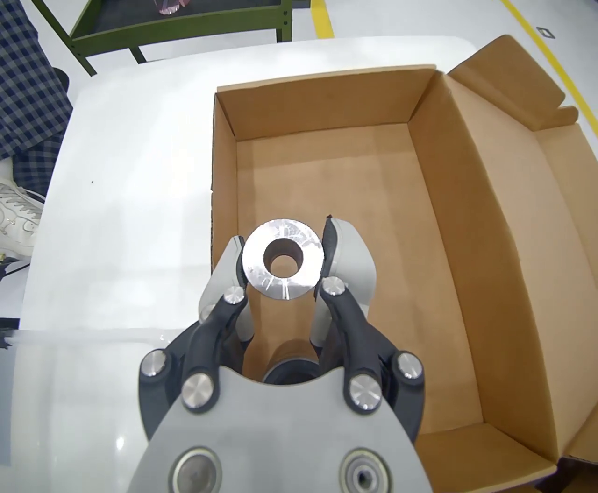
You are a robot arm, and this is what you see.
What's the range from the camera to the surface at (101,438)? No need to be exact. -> roughly 181 millimetres
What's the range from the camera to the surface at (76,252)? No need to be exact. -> roughly 234 millimetres
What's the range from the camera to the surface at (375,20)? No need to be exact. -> roughly 1177 millimetres
